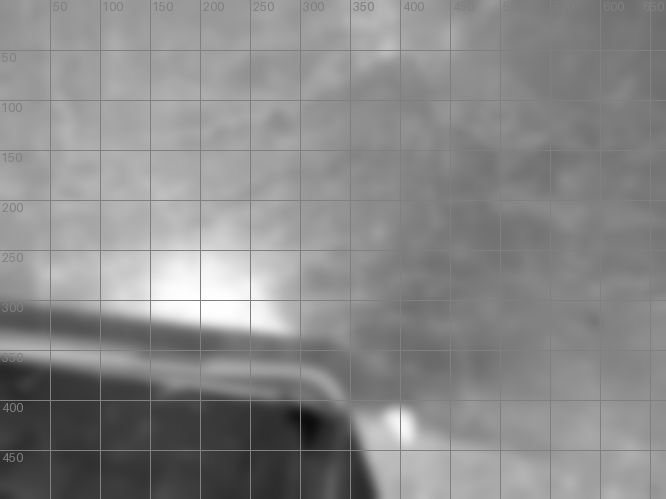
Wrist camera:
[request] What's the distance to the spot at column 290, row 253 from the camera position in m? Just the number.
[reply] 0.097
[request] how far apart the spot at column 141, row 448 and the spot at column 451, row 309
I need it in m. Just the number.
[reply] 0.112
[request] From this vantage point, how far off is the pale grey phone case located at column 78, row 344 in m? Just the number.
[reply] 0.107
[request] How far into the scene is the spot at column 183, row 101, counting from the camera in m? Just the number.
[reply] 0.088
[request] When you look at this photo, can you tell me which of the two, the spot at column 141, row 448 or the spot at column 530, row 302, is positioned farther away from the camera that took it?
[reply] spot at column 141, row 448
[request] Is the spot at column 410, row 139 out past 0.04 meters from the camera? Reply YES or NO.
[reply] YES
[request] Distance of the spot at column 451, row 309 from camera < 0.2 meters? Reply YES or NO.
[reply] YES
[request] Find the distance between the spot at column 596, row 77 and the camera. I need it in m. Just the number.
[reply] 0.080
